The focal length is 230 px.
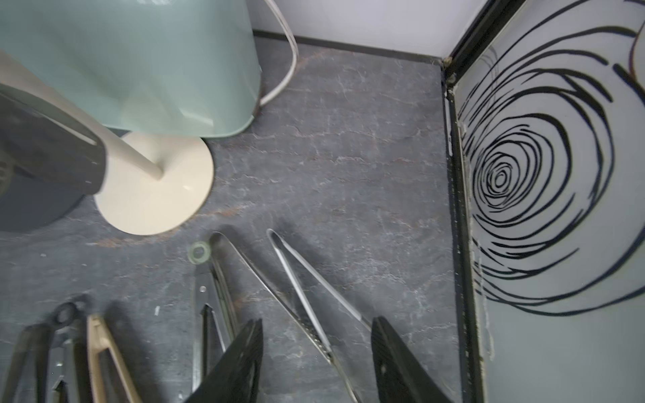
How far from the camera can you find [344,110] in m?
0.33

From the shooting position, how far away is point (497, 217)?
29.4 cm

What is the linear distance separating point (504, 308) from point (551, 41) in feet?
0.95

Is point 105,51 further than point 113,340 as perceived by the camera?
No

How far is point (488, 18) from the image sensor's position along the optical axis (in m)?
0.32

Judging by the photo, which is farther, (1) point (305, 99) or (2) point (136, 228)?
(1) point (305, 99)

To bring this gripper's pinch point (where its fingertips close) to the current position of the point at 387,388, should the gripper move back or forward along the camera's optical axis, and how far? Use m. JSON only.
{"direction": "back", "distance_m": 0.017}

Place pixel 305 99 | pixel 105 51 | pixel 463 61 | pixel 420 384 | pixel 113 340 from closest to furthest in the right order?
pixel 420 384, pixel 105 51, pixel 113 340, pixel 305 99, pixel 463 61

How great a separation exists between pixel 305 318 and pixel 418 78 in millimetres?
368

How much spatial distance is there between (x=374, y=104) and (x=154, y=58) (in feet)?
0.89

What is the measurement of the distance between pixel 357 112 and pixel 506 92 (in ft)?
0.66

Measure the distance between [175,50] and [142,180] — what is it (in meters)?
0.16

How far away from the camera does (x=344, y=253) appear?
27.5 centimetres

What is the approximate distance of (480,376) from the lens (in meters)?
0.28

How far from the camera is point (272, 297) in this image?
25.6cm

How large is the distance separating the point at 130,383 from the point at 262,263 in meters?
0.15

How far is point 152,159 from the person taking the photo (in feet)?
0.94

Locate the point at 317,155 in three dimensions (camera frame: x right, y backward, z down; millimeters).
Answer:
(2, -309, -57)

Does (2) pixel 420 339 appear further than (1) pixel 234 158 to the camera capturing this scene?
No

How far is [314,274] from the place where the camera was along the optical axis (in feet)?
0.83

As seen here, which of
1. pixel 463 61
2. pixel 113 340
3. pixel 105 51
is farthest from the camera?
pixel 463 61

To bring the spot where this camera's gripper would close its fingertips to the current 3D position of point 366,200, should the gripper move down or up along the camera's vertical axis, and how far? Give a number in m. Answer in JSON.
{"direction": "up", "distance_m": 0.051}

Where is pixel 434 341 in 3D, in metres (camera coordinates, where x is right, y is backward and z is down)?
(0.133, -0.253, 0.147)

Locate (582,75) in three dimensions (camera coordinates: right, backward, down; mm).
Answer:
(259, -218, -114)

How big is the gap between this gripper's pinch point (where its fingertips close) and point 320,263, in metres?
0.18

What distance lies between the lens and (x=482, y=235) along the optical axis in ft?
1.03

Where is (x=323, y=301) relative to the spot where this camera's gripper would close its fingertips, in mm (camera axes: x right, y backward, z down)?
(8, -163, 57)
